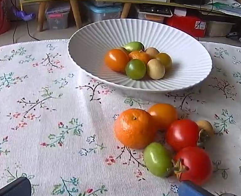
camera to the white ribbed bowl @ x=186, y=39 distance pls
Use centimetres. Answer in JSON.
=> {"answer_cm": 37.0}
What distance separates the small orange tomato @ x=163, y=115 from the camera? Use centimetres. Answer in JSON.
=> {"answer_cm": 24.7}
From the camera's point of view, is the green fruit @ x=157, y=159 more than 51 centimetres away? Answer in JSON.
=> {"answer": false}
